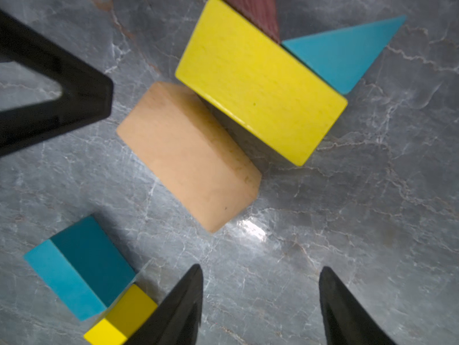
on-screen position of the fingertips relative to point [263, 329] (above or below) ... Above.
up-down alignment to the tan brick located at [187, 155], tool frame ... 6 cm up.
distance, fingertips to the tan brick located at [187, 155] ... 6 cm.
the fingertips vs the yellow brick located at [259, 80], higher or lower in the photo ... Lower.
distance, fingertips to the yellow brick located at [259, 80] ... 8 cm.
